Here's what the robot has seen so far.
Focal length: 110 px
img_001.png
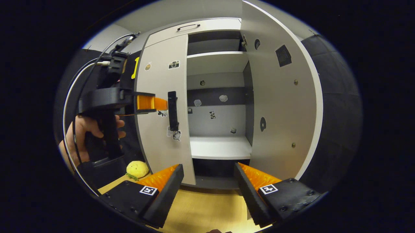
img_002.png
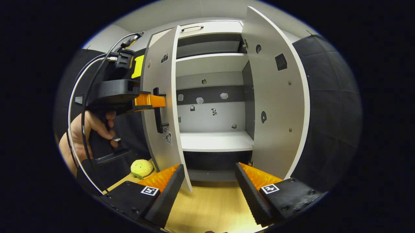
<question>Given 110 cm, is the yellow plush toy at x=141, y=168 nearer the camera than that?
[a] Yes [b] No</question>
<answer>a</answer>
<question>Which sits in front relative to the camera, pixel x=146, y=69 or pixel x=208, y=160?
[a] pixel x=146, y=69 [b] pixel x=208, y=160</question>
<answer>a</answer>
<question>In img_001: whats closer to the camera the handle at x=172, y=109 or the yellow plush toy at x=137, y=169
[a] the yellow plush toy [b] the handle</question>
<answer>b</answer>
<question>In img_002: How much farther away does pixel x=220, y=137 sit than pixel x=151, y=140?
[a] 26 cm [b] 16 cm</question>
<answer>b</answer>
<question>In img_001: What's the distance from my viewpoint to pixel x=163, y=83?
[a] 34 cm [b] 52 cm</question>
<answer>a</answer>
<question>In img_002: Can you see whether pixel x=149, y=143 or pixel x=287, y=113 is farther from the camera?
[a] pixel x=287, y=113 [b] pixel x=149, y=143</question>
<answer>b</answer>
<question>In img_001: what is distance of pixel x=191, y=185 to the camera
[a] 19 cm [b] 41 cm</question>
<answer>b</answer>
